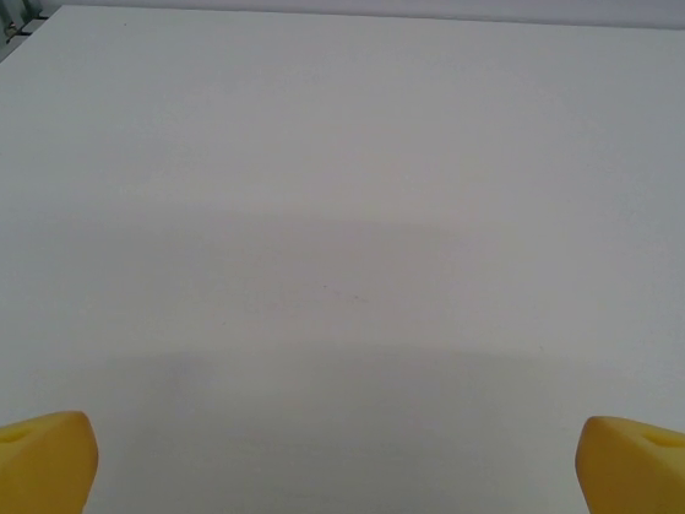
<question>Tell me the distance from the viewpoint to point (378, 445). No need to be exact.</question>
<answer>17 centimetres.</answer>
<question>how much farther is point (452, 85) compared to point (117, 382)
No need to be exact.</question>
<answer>16 centimetres.</answer>
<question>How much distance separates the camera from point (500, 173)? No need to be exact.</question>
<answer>27 centimetres.</answer>
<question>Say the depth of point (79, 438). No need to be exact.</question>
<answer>9 centimetres.</answer>
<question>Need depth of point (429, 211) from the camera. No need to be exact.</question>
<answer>25 centimetres.</answer>
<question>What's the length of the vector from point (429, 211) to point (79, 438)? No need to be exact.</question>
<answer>20 centimetres.</answer>
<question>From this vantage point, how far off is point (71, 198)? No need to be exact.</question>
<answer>25 centimetres.</answer>
